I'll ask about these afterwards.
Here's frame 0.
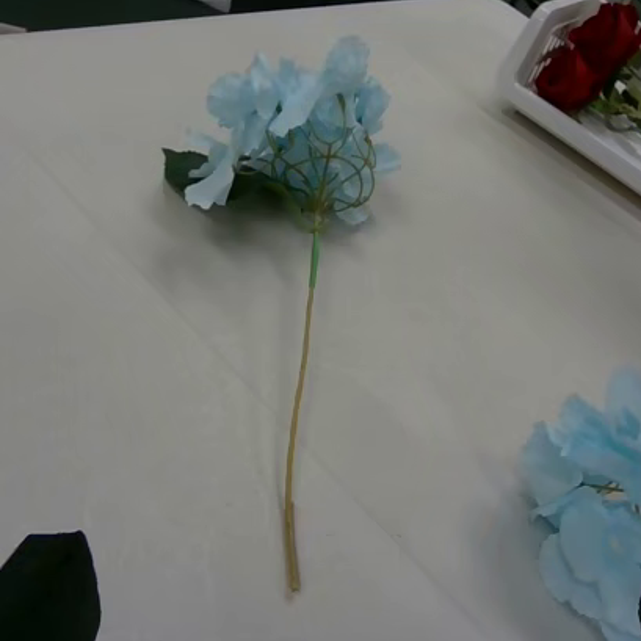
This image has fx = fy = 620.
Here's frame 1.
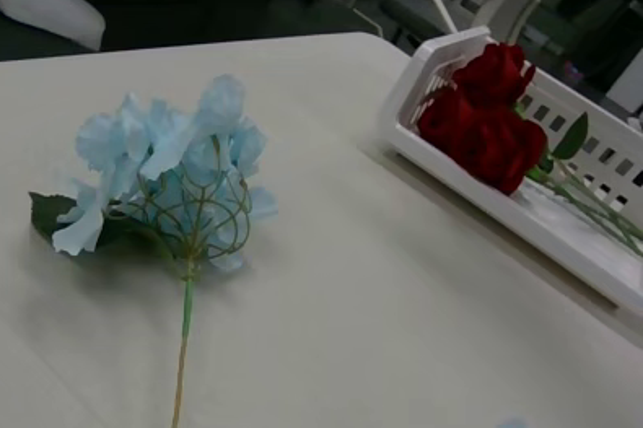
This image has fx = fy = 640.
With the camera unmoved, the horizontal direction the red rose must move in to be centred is left.
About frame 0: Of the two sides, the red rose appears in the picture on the right.
